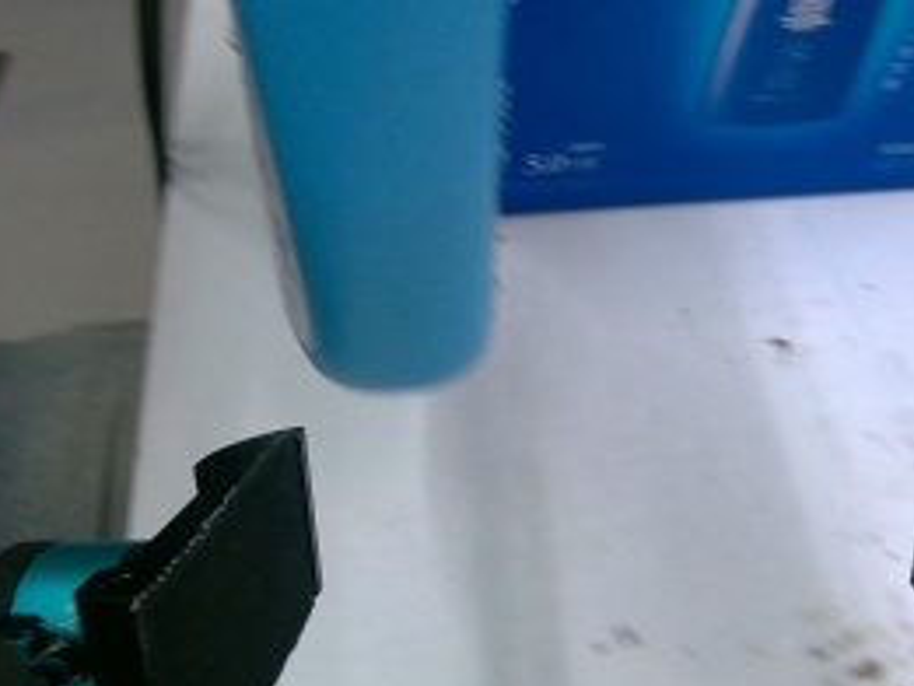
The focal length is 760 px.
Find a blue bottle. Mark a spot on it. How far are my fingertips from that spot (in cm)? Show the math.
Where the fingertips would meet: at (594, 463), depth: about 11.2 cm
Blue bottle: at (372, 75), depth: about 11.1 cm
Ahead = object depth - fingertip depth = 11.1 - 11.2 = -0.1 cm
Right of the fingertips: about -3.2 cm
Down from the fingertips: about -5.7 cm
Straight-line distance = sqrt(ahead^2 + right^2 + down^2) = sqrt((-0.1)^2 + (-3.2)^2 + (-5.7)^2) = 6.5 cm
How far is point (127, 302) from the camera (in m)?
1.309
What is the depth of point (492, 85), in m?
0.123
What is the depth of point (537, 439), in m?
0.290
